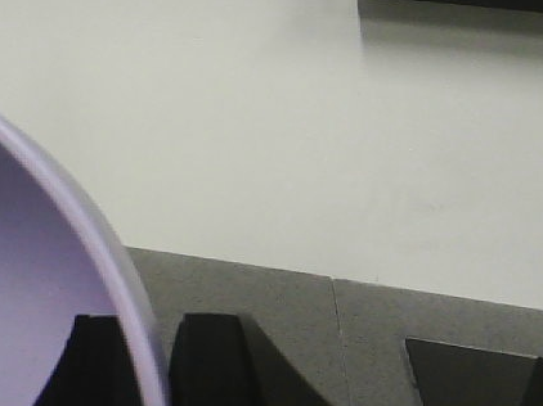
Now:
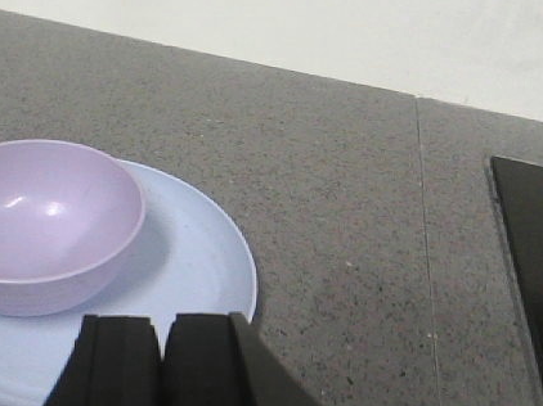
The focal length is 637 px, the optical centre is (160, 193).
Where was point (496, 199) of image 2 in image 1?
[414, 384]
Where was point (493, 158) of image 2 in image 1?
[407, 340]
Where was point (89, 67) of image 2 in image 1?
hidden
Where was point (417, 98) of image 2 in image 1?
[333, 279]
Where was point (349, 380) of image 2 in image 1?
out of view
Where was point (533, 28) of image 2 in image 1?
[423, 215]
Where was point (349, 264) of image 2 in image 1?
out of view
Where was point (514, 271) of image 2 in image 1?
out of view
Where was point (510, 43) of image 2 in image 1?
[405, 228]
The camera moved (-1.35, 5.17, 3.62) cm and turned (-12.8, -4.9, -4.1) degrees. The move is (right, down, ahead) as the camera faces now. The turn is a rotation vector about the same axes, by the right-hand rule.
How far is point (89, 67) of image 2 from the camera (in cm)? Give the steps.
In image 1: hidden, so can't triangulate
Depth by eye ≈ 64.2 cm
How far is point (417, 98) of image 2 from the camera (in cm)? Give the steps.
In image 1: (333, 279)
Lens distortion: small
With the camera's turn undone = (333, 279) rotated by (12.8, 4.9, 4.1) degrees = (390, 151)
Disparity in y = 151 − 98 = 53 px
Pixels from centre = 151 − 193 = -42 px
Depth = (focal length × move down − pixels from centre × move ahead) / disparity = (637 × 5.17 − (-42) × 3.62) / 53 = (3293.29 − (-152.04)) / 53 = 3445.33 / 53 = 65.0 cm
